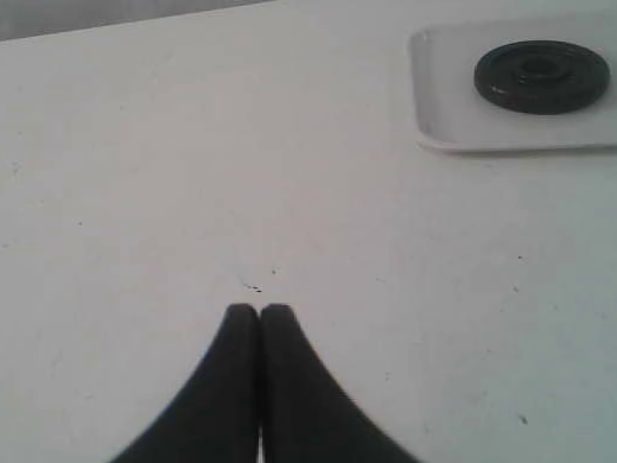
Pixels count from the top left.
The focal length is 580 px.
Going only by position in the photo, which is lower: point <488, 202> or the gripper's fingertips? the gripper's fingertips
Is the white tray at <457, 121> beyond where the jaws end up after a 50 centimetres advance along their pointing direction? no
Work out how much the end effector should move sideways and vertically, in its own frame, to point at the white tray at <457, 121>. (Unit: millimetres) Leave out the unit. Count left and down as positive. [-150, 32]
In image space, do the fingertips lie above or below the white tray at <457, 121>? below
